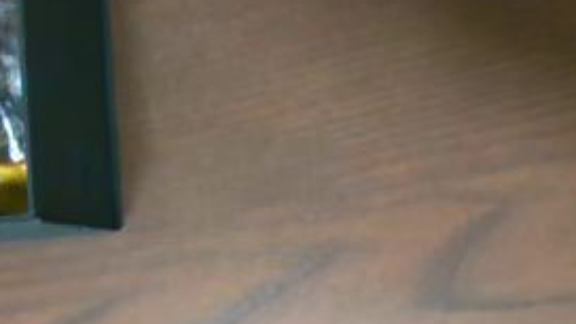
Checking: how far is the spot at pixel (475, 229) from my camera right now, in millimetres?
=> about 326 millimetres
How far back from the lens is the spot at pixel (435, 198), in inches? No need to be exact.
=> about 13 inches
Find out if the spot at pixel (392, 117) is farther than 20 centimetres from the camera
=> yes
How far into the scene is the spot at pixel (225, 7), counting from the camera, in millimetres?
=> about 362 millimetres
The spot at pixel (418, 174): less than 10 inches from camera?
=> no
